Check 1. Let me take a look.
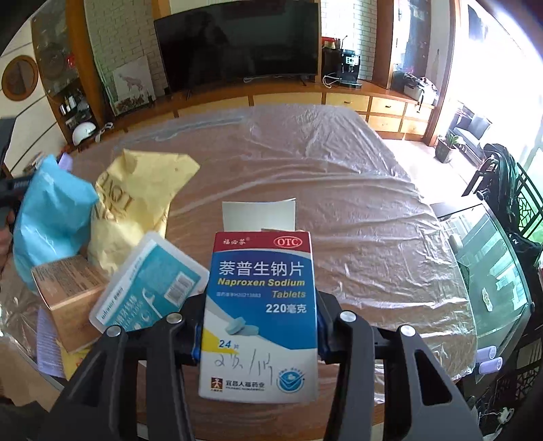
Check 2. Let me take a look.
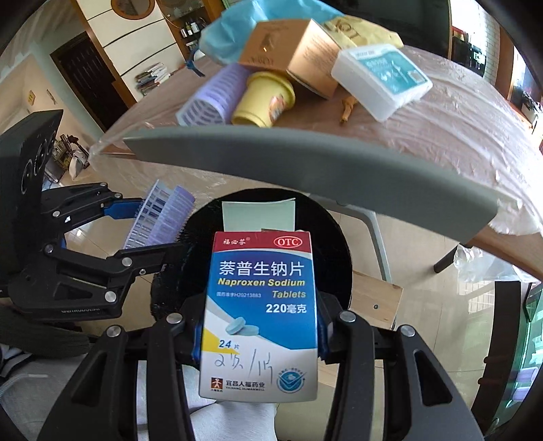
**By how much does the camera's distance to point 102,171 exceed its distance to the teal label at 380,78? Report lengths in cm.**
19.4 cm

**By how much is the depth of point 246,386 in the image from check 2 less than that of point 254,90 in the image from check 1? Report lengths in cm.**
123.8 cm

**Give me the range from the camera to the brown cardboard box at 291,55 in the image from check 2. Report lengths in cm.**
9.3 cm

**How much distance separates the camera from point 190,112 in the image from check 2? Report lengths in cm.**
12.0 cm

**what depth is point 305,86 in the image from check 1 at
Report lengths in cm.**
132.8 cm

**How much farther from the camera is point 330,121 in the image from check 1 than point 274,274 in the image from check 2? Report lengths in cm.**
20.9 cm

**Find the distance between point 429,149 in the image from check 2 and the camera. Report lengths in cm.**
9.7 cm

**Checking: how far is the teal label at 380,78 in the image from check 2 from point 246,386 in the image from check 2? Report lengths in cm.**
17.8 cm

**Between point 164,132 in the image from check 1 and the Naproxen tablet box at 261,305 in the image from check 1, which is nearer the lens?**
the Naproxen tablet box at 261,305 in the image from check 1

